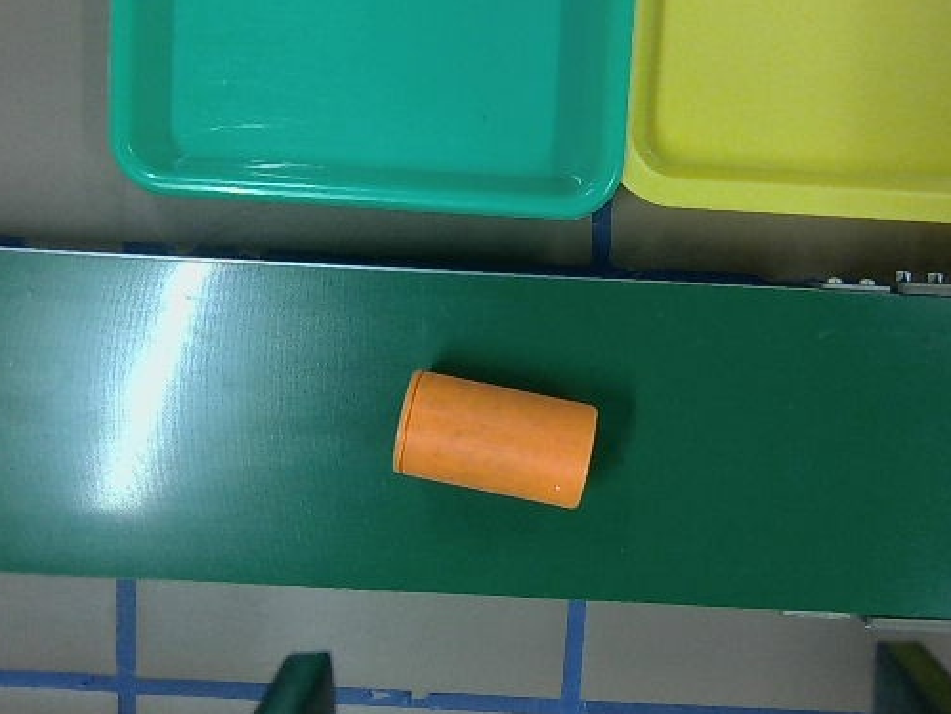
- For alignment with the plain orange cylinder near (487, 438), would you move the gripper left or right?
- left
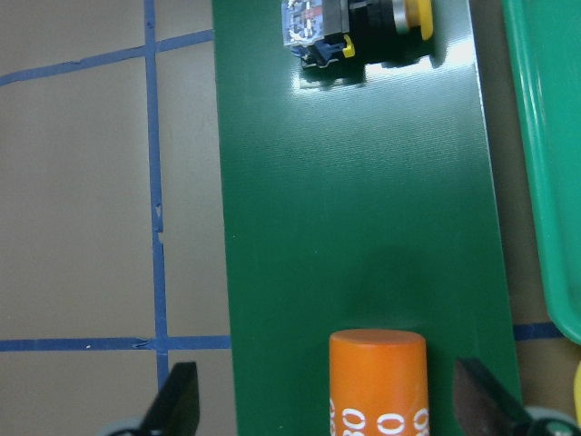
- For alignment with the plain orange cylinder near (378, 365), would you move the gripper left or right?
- right
